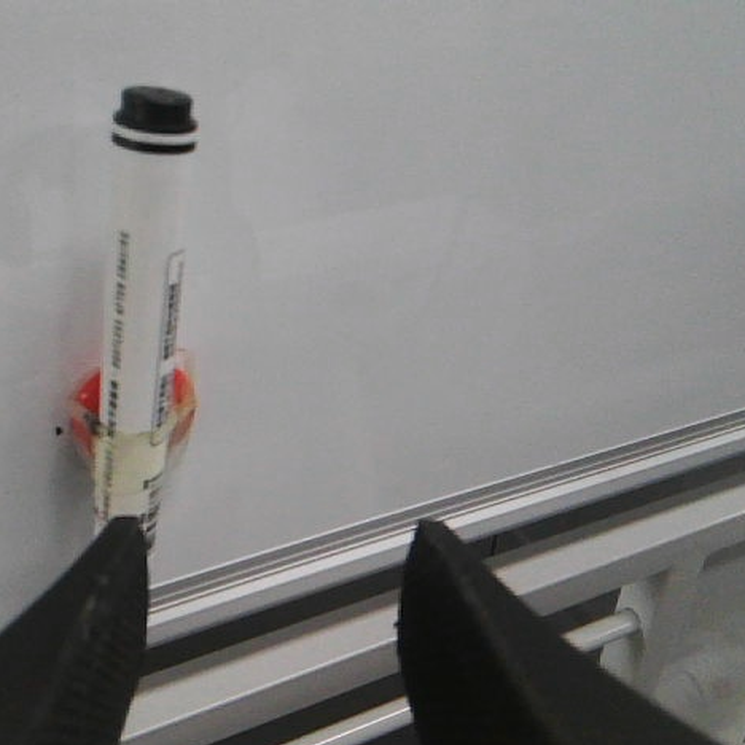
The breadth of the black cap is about 1.3 centimeters.
